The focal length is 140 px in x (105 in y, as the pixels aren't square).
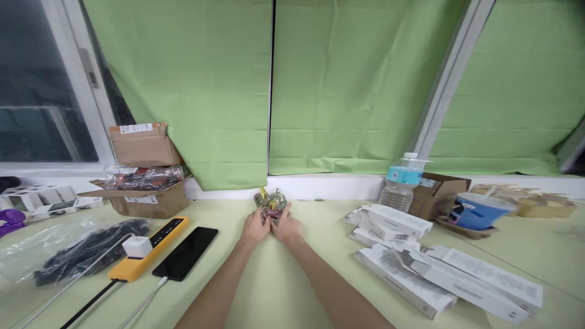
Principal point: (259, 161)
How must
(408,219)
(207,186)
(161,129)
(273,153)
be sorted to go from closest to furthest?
(408,219) → (161,129) → (207,186) → (273,153)

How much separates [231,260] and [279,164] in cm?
52.1

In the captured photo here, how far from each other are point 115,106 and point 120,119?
0.233ft

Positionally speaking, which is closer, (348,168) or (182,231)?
(182,231)

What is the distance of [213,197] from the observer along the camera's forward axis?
70.6 cm

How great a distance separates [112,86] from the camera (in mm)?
575

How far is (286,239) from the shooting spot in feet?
1.290

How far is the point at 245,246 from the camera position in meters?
0.353

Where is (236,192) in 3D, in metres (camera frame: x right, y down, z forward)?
(-0.118, 0.210, 0.733)

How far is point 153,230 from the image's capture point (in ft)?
1.525

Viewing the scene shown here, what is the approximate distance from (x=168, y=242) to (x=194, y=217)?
0.485ft

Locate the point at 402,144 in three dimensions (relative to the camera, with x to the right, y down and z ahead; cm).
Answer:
(70.8, -11.2, 70.8)

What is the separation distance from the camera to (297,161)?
72.9 cm

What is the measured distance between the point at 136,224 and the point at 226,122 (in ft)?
1.809

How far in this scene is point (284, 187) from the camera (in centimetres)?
65.2

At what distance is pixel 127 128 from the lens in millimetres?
546

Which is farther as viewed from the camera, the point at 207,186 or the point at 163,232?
the point at 207,186

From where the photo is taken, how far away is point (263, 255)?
36.6cm

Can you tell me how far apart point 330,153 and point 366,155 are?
0.191 meters

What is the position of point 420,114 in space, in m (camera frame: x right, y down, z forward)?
(0.719, -0.276, 0.638)

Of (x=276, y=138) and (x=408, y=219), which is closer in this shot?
(x=408, y=219)

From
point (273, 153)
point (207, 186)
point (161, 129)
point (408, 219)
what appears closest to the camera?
point (408, 219)

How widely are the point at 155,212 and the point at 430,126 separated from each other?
4.008ft
